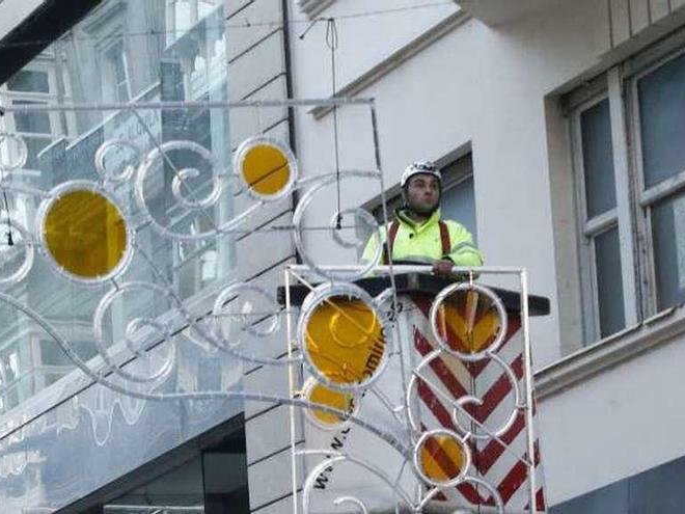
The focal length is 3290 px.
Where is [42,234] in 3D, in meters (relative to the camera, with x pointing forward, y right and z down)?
(15.50, -1.42, -0.11)

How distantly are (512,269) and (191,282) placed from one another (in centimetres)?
881

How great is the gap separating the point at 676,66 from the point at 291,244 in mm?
4724

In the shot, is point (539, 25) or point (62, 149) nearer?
point (539, 25)

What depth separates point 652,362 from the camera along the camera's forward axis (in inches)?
738

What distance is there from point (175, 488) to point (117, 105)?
11.4 metres

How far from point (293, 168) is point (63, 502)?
42.2 feet

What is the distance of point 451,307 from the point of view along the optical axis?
1715 cm

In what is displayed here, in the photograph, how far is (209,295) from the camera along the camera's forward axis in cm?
2529

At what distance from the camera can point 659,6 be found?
19.3m

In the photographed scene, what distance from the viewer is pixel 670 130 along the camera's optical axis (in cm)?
1946

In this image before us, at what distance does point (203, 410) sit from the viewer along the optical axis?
25.5m

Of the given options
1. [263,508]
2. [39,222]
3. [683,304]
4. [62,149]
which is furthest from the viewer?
[62,149]

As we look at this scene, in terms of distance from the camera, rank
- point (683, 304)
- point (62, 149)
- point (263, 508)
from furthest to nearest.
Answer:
1. point (62, 149)
2. point (263, 508)
3. point (683, 304)

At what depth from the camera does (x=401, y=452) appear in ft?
53.2

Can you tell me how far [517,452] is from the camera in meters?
17.2

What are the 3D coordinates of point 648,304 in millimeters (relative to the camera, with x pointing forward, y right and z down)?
(19426, 1808, 282)

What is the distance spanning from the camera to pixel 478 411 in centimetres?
1725

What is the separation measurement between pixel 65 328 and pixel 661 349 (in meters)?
10.4

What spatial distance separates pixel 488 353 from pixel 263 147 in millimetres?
1537

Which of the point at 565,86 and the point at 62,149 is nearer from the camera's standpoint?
the point at 565,86

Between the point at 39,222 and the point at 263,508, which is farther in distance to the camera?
the point at 263,508

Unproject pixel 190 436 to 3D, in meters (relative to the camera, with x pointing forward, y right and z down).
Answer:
(25.79, -1.19, 1.41)
